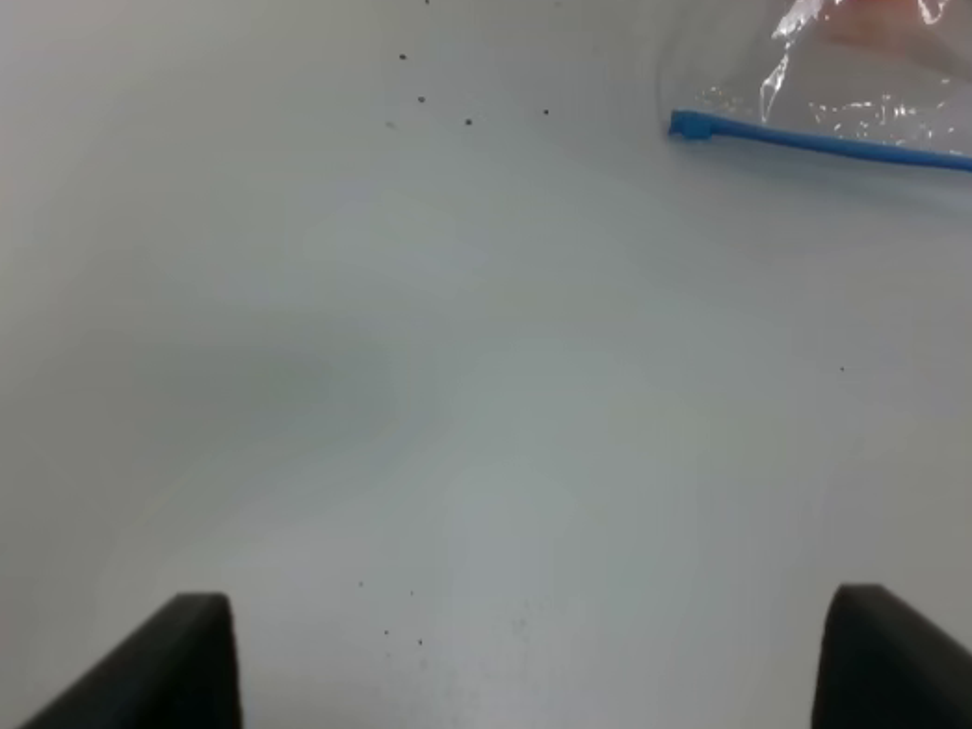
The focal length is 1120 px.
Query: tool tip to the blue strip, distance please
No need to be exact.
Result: 37 centimeters
